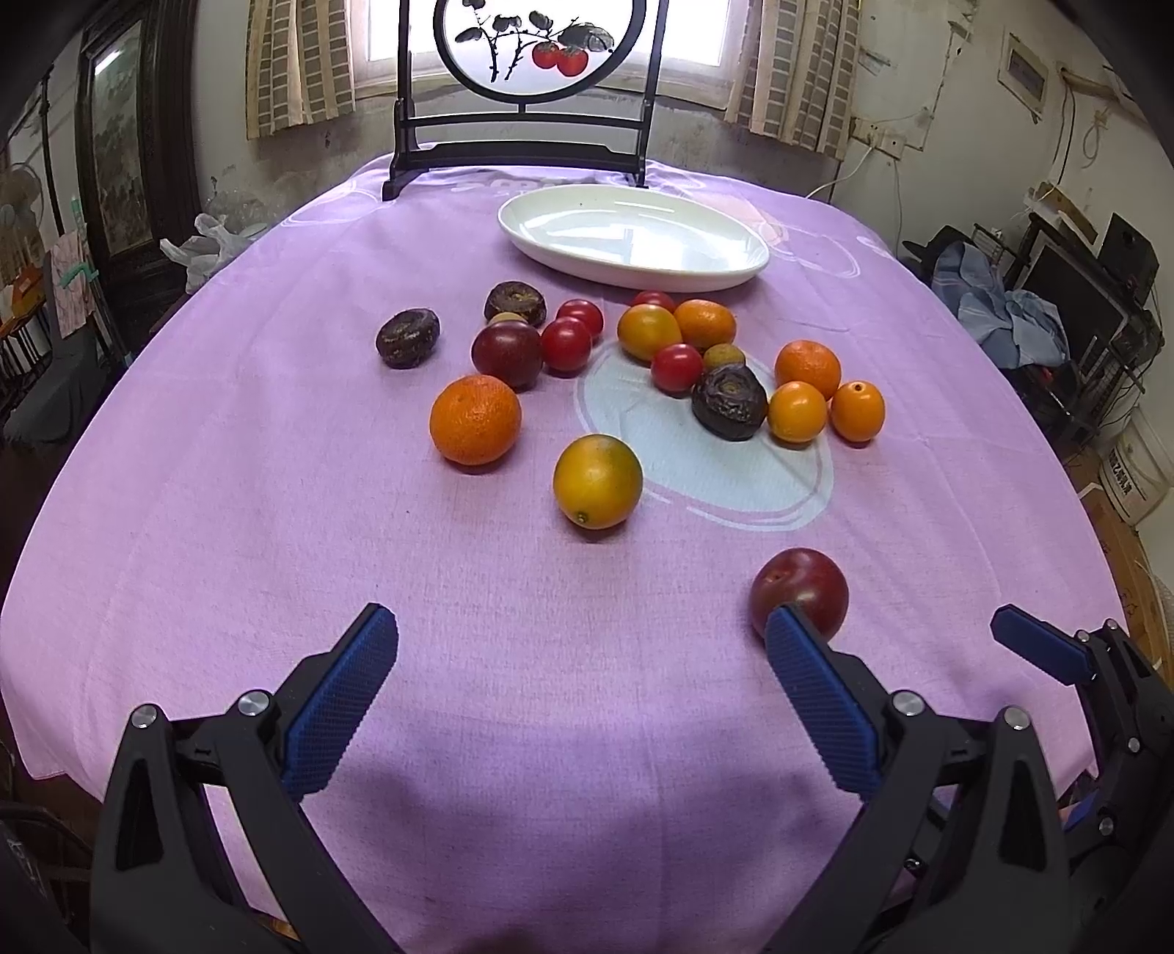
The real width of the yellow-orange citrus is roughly 0.037 metres.
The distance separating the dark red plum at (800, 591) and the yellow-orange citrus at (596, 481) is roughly 0.090 metres.
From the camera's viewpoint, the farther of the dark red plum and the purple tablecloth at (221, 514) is the purple tablecloth.
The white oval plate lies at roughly 0.403 metres from the camera.
